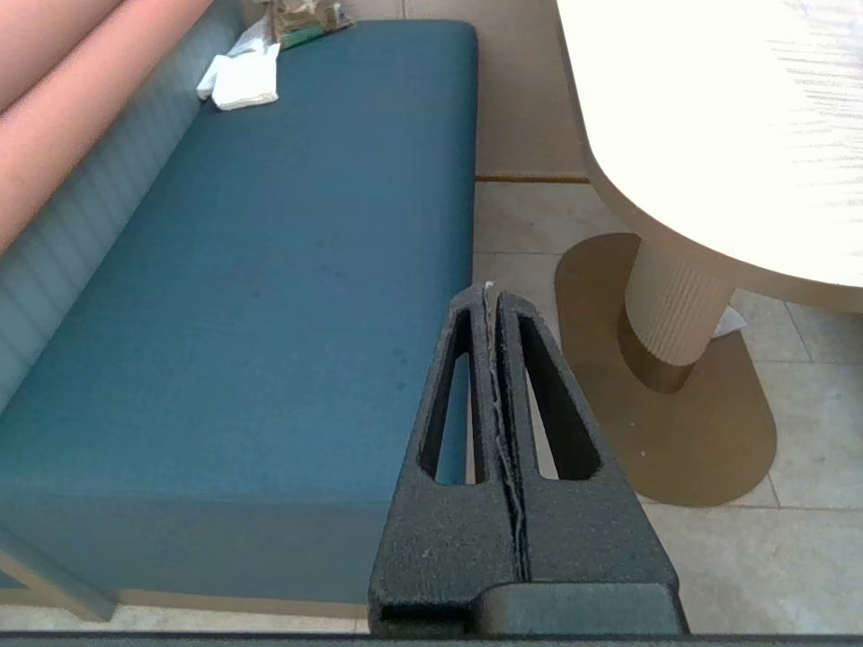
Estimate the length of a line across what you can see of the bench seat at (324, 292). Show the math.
Real size ≈ 108.6 cm
Edge pixels: (127, 595), (476, 61)
Size in the image = sqrt((476 - 127)^2 + (595 - 61)^2) = 638 px
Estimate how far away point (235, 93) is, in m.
1.049
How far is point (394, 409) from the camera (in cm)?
59.3
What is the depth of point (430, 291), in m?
0.707
